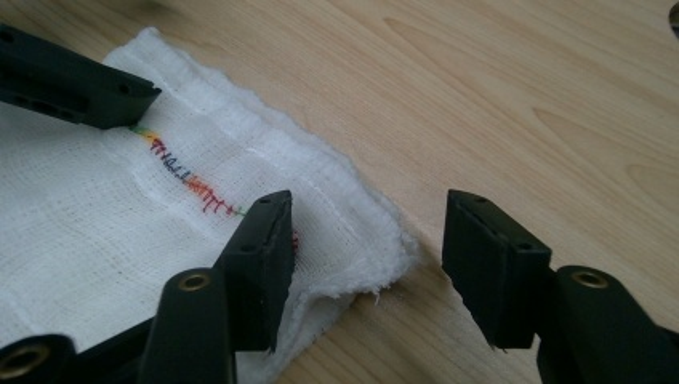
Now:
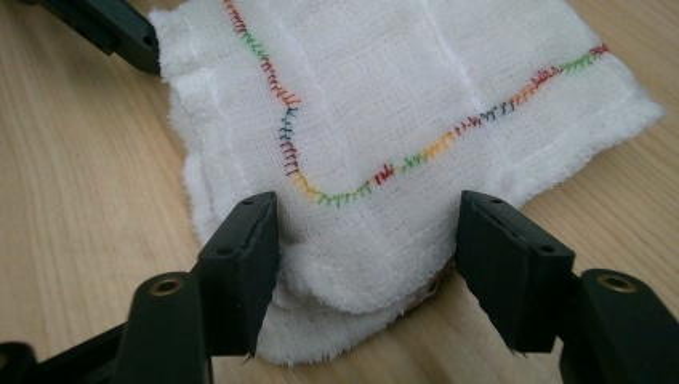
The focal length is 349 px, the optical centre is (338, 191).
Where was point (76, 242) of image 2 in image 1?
out of view
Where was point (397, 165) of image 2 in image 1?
moved
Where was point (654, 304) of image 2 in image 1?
on the gripper
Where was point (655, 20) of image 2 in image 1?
[400, 61]
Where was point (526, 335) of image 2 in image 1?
on the gripper
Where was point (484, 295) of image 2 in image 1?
on the gripper
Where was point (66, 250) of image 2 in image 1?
out of view
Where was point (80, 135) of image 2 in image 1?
out of view
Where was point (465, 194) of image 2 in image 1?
on the gripper
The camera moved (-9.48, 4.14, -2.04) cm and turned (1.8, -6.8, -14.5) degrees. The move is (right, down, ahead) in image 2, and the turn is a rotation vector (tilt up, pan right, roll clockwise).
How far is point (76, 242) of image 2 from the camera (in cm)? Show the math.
Same point in image 1: out of view, so can't triangulate
Estimated depth: about 11.0 cm
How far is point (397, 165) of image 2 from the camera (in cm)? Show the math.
Same point in image 1: it moved, so can't triangulate
Estimated depth: about 9.3 cm
